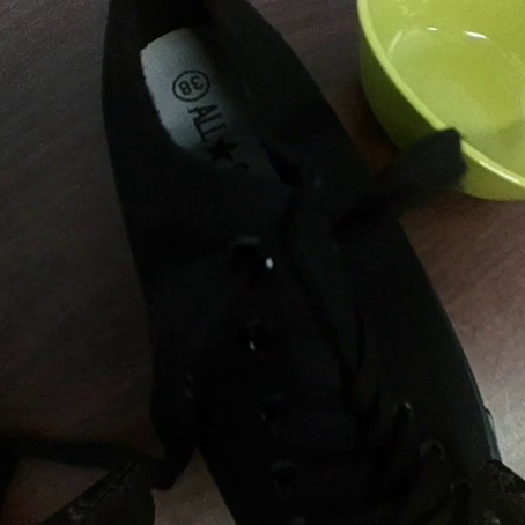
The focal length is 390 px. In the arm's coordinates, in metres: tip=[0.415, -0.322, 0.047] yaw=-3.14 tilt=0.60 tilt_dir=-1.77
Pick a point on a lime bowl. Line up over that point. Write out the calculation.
Lime bowl: pixel (512, 72)
Where the gripper would land: (298, 455)
Gap right in the picture: about 0.092 m
Gap up in the picture: about 0.155 m
Picture right, in the arm's axes = (cos(yaw), sin(yaw)) = (cos(-3.14), sin(-3.14)) = (-1.000, -0.002)
Picture up, in the arm's axes = (-sin(yaw), cos(yaw)) = (0.002, -1.000)
Move = gap right * picture right + gap up * picture up = 0.092 * (-1.000, -0.002) + 0.155 * (0.002, -1.000) = (-0.092, -0.155) m
Goal = tip + move = (0.415, -0.322) + (-0.092, -0.155) = (0.323, -0.477) m
Distance to move = sqrt((-0.092)^2 + (-0.155)^2) = 0.180 m
Lined up before the move (within 0.02 m)? 0.180 >= 0.02, so no
